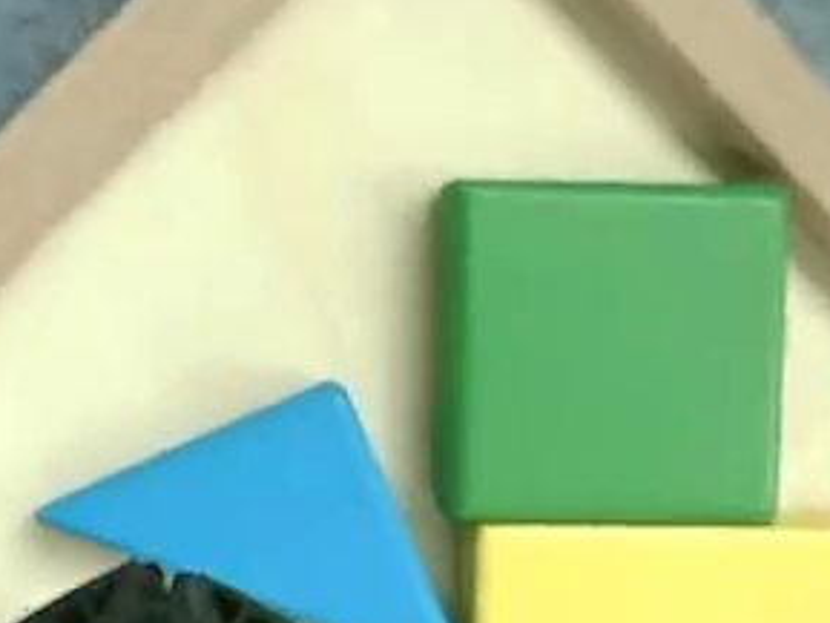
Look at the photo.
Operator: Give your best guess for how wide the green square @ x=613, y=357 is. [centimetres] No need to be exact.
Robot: Side to side, the width of the green square @ x=613, y=357 is about 4 centimetres.
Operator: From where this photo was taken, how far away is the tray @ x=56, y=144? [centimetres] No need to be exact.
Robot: Seen from the camera, the tray @ x=56, y=144 lies at a depth of 13 centimetres.
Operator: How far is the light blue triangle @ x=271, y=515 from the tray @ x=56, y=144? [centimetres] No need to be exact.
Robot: The distance separating the light blue triangle @ x=271, y=515 and the tray @ x=56, y=144 is roughly 4 centimetres.
